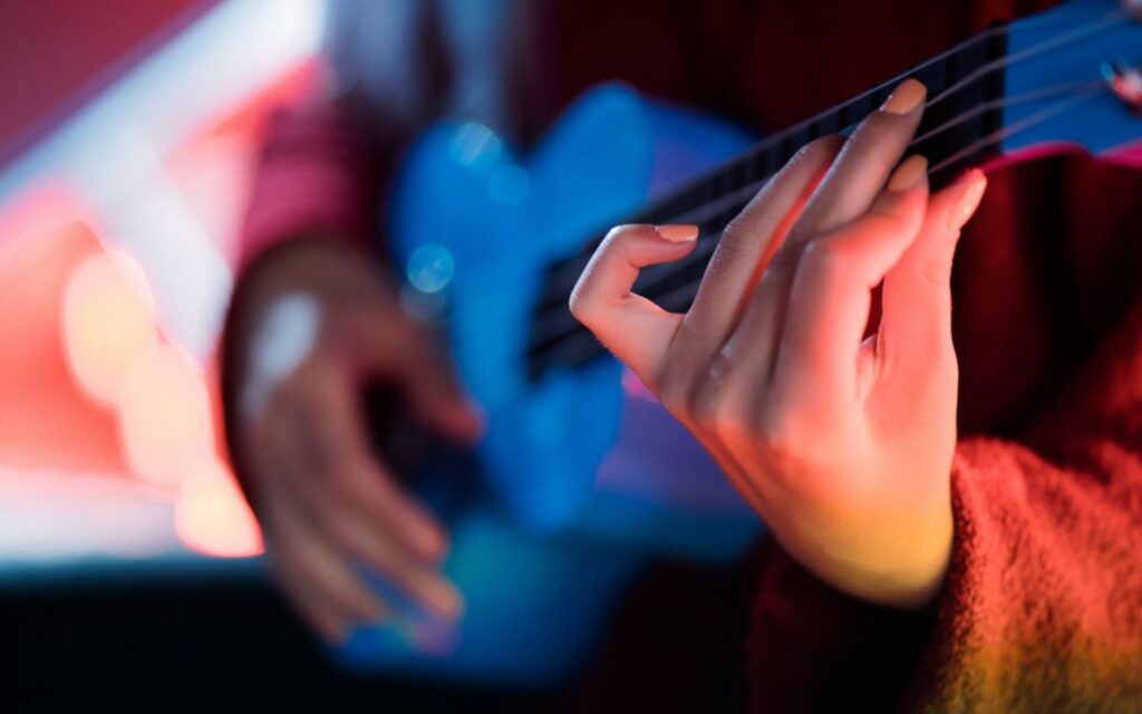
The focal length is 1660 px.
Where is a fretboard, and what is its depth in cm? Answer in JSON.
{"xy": [754, 167], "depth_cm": 49.4}
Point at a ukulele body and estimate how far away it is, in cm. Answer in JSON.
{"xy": [554, 428], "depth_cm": 68.5}
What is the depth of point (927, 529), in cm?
44.6
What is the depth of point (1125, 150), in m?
0.422
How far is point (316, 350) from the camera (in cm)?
78.5
